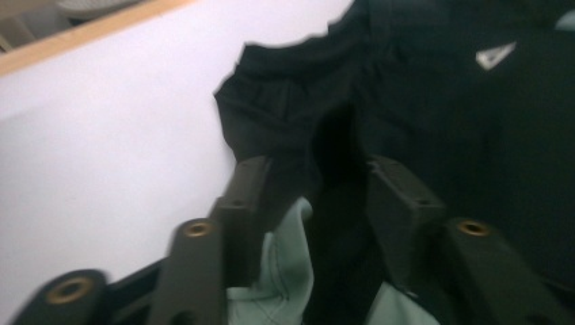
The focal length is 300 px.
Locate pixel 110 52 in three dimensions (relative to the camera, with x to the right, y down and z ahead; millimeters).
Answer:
(-178, -110, 292)

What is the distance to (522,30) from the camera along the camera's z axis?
0.732 ft

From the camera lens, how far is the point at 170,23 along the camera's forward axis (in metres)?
0.314

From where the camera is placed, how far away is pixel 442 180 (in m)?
0.169

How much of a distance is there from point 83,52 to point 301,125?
0.828 ft

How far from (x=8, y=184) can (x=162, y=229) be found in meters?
0.125

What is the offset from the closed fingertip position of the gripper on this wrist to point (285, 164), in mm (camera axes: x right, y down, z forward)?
(-11, -6, 71)

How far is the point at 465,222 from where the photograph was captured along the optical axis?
0.230ft

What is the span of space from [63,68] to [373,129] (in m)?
0.296

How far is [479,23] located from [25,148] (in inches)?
15.06

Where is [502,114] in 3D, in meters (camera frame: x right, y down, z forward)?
(0.136, -0.031, 0.185)

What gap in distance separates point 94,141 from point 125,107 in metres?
0.037

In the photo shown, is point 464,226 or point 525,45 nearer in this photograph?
point 464,226

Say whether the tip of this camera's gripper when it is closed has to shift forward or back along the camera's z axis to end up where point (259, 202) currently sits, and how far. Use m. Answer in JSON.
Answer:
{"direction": "back", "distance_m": 0.031}

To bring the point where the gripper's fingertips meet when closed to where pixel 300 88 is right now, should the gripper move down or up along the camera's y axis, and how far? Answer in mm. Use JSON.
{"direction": "up", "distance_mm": 64}

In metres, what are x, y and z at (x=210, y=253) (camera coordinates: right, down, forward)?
(-0.016, 0.019, 0.062)

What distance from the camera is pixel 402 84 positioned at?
21.8 centimetres

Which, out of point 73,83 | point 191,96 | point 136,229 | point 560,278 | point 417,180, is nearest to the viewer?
point 417,180

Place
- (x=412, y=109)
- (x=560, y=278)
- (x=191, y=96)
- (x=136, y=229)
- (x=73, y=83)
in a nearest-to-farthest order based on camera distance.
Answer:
(x=560, y=278), (x=136, y=229), (x=412, y=109), (x=191, y=96), (x=73, y=83)

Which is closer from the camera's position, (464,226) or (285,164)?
(464,226)

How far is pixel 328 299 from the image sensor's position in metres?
0.127

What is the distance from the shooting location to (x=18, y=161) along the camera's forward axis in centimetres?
21.5

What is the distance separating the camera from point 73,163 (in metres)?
0.210

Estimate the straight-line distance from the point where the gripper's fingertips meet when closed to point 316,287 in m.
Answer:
0.051

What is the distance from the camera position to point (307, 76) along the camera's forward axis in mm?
231

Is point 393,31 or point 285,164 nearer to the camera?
point 285,164

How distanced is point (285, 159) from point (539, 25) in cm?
23.1
